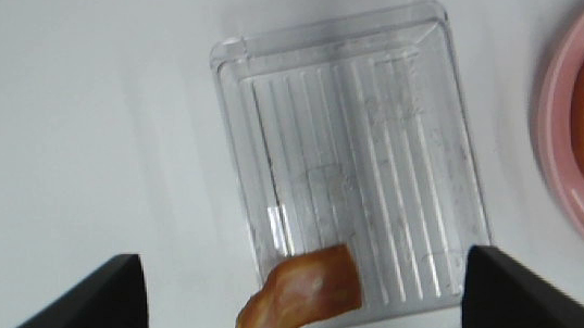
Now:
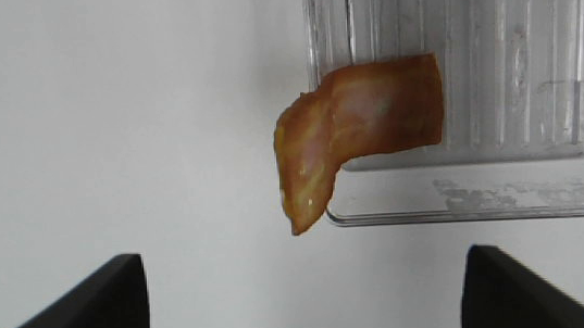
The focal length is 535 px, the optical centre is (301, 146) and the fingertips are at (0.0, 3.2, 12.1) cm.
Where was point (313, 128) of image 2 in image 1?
[262, 316]
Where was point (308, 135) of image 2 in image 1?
[259, 322]
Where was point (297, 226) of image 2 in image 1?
out of view
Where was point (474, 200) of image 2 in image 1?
out of view
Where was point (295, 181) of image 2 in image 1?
out of view
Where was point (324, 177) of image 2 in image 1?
out of view
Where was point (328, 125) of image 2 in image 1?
[275, 309]
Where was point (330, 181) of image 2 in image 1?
out of view
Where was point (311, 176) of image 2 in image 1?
out of view
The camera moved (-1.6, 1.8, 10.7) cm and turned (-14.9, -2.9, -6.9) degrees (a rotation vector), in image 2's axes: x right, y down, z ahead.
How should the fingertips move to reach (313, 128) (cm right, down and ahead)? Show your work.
Same point in image 1: (262, 316)
Lens distortion: small
Without the rotation = (262, 316) rotated by (14.9, 2.9, 6.9) degrees = (279, 168)
Shift in y = 168 - 128 = 40 px
Pixels from centre = 168 - 146 = 22 px
Depth = (focal length · move down - pixels from centre · move ahead) / shift = (535 · 1.8 - 22 · 10.7) / 40 = (963 - 235.4) / 40 = 727.6 / 40 = 18.2 cm
Right of the camera = (x - centre x) · depth / focal length = (313 - 301) · 18.2 / 535 = 0.4 cm
Down from the camera = (y - centre y) · depth / focal length = (128 - 146) · 18.2 / 535 = -0.6 cm
From the fingertips = (right, down, depth) - fingertips = (0.4, -0.6, 18.2) - (0.0, 3.2, 12.1) = (0.4, -3.8, 6.1) cm
Would closing now pinch that exact spot? no
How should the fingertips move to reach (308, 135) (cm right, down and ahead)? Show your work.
Same point in image 1: (259, 322)
Lens distortion: small
Without the rotation = (259, 322) rotated by (14.9, 2.9, 6.9) degrees = (276, 173)
Shift in y = 173 - 135 = 38 px
Pixels from centre = 173 - 146 = 27 px
Depth = (focal length · move down - pixels from centre · move ahead) / shift = (535 · 1.8 - 27 · 10.7) / 38 = (963 - 288.9) / 38 = 674.1 / 38 = 17.7 cm
Right of the camera = (x - centre x) · depth / focal length = (308 - 301) · 17.7 / 535 = 0.2 cm
Down from the camera = (y - centre y) · depth / focal length = (135 - 146) · 17.7 / 535 = -0.4 cm
From the fingertips = (right, down, depth) - fingertips = (0.2, -0.4, 17.7) - (0.0, 3.2, 12.1) = (0.2, -3.6, 5.6) cm
Would closing now pinch that exact spot? no
